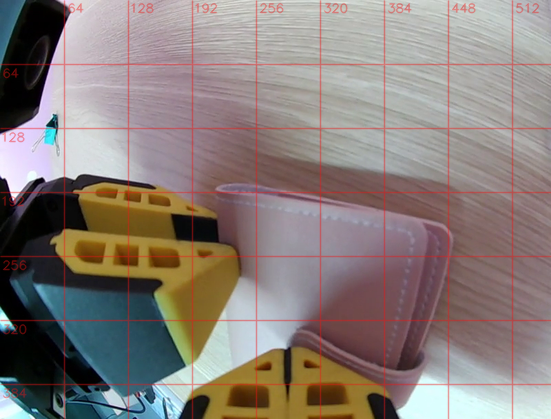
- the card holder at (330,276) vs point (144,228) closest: the card holder at (330,276)
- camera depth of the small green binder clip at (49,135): 298 mm
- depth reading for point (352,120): 80 mm
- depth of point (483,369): 70 mm
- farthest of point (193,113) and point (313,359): point (193,113)
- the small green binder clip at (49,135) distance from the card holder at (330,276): 441 mm
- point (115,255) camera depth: 72 mm
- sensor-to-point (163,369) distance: 78 mm
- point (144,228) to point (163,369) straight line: 54 mm
